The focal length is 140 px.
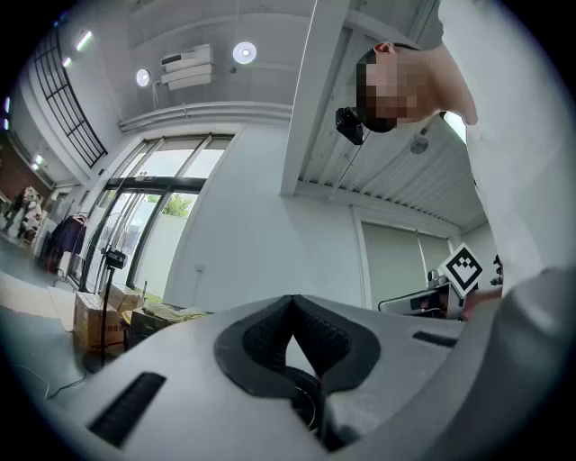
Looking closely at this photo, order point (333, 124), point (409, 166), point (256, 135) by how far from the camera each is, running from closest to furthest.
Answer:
point (333, 124), point (409, 166), point (256, 135)

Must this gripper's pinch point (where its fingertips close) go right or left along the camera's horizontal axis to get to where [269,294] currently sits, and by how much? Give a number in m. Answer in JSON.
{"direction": "left", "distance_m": 0.220}

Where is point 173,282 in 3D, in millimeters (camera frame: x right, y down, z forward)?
(-1306, 607, 1199)

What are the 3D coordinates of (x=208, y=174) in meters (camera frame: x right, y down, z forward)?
(-1.620, -1.085, 2.386)

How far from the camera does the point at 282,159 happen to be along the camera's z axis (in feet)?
7.628

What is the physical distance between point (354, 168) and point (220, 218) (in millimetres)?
1941

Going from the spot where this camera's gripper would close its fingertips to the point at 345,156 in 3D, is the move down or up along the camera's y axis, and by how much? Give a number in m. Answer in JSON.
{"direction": "up", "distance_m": 1.006}

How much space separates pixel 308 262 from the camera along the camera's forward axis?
5.217 feet

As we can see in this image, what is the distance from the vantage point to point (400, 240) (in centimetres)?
228.5

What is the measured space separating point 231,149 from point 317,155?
5.655 feet

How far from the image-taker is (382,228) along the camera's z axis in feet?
7.624

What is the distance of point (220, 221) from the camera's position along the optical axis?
1625 mm

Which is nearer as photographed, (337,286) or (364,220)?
(337,286)

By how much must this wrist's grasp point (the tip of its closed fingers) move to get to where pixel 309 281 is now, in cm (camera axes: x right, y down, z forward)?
(21.8, 55.5, 138.5)

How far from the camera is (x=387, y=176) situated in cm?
173.8

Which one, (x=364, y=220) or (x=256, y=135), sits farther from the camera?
(x=256, y=135)

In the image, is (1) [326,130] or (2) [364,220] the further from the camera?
(2) [364,220]

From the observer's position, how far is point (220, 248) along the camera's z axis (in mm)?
1487

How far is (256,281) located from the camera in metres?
1.401

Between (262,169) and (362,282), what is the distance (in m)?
2.256

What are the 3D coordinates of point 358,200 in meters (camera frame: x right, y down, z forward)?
(1.148, -0.467, 2.097)

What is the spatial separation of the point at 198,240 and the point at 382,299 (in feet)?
9.022

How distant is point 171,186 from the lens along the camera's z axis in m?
2.037

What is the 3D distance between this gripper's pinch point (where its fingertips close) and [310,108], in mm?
1330

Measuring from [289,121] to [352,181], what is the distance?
2.451m

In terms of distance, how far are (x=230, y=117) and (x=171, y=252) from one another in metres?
3.448

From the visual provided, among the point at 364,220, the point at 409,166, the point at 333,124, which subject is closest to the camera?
the point at 333,124
